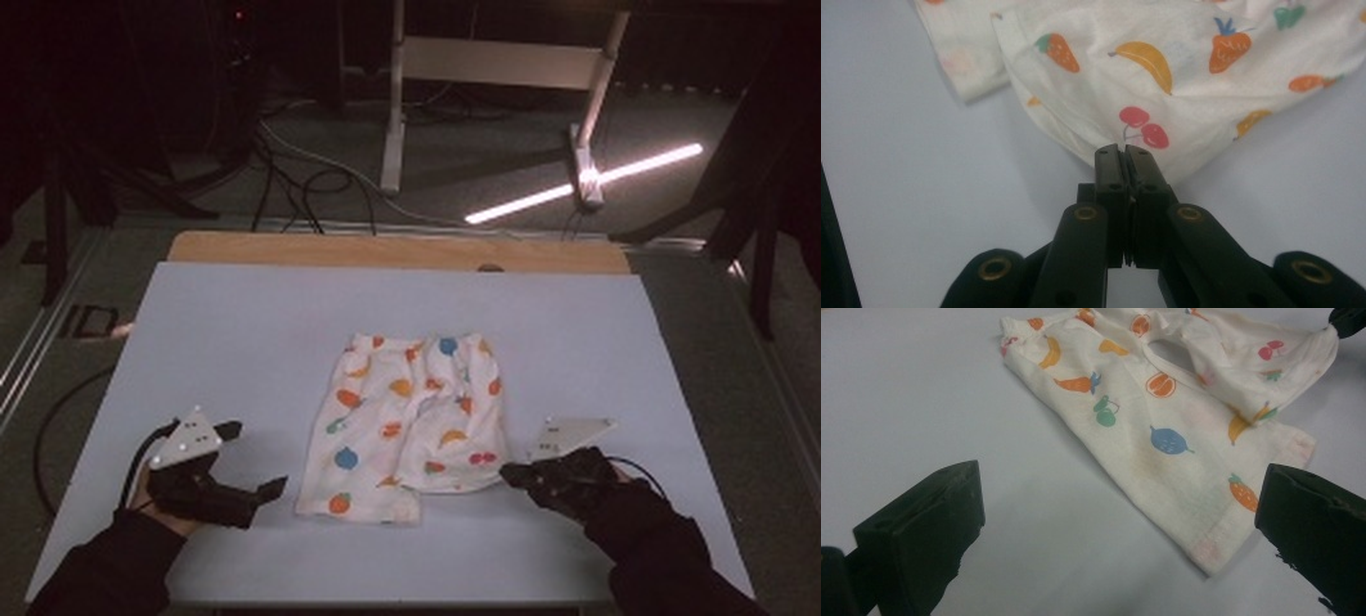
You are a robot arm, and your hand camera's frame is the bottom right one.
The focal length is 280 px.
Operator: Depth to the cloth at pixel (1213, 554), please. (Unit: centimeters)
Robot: Around 15.2 cm
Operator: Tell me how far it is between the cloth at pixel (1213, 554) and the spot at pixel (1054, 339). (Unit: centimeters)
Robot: Around 22.2 cm
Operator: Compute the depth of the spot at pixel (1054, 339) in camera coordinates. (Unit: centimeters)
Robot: Around 25.9 cm
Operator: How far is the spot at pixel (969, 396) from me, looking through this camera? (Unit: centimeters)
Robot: Around 21.5 cm
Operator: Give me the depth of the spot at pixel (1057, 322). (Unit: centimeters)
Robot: Around 27.9 cm
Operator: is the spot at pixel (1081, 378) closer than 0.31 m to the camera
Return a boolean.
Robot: True
